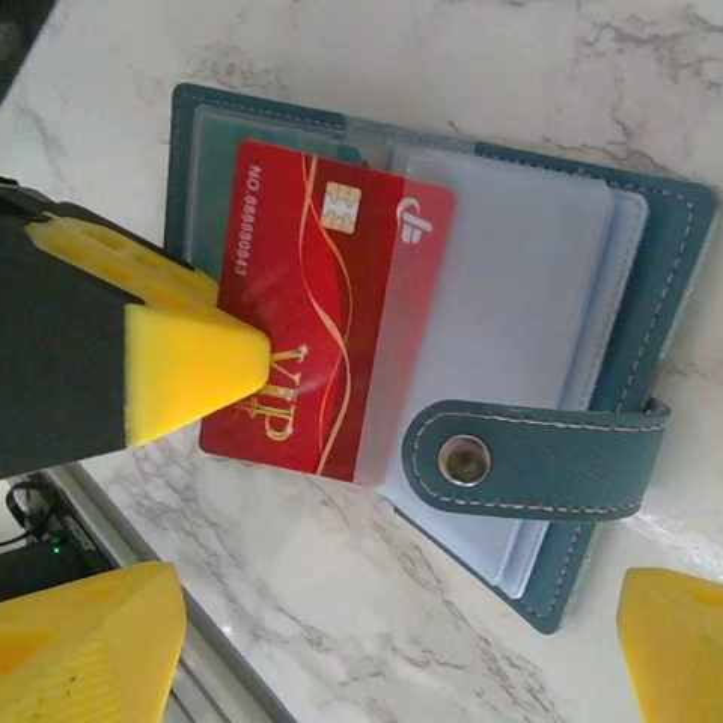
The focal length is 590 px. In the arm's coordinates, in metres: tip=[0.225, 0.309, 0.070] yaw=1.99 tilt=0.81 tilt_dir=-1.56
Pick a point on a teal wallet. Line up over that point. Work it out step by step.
Teal wallet: pixel (547, 460)
Going straight down, the gripper lands at: (572, 505)
Gap right in the picture ≈ 0.005 m, after correcting for the viewing angle (in raw pixels, the point is left of the landing spot)
Gap up in the picture ≈ 0.016 m
Picture right, in the arm's axes = (cos(yaw), sin(yaw)) = (cos(1.99), sin(1.99)) = (-0.407, 0.913)
Picture up, in the arm's axes = (-sin(yaw), cos(yaw)) = (-0.913, -0.407)
Move = gap right · picture right + gap up · picture up = 0.005 · (-0.407, 0.913) + 0.016 · (-0.913, -0.407) = (-0.017, -0.002) m
Target = tip + move = (0.225, 0.309) + (-0.017, -0.002) = (0.208, 0.307) m
Distance to move = √((-0.017)² + (-0.002)²) = 0.017 m
Lined up before the move (within 0.02 m)? 0.017 < 0.02, so yes
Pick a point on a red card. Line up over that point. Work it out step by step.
Red card: pixel (330, 332)
Going straight down, the gripper lands at: (572, 505)
Gap right in the picture ≈ -0.057 m
Gap up in the picture ≈ 0.036 m
Picture right, in the arm's axes = (cos(yaw), sin(yaw)) = (cos(1.99), sin(1.99)) = (-0.407, 0.913)
Picture up, in the arm's axes = (-sin(yaw), cos(yaw)) = (-0.913, -0.407)
Move = gap right · picture right + gap up · picture up = -0.057 · (-0.407, 0.913) + 0.036 · (-0.913, -0.407) = (-0.010, -0.067) m
Target = tip + move = (0.225, 0.309) + (-0.010, -0.067) = (0.215, 0.242) m
Distance to move = √((-0.010)² + (-0.067)²) = 0.068 m
Lined up before the move (within 0.02 m)? 0.068 ≥ 0.02, so no
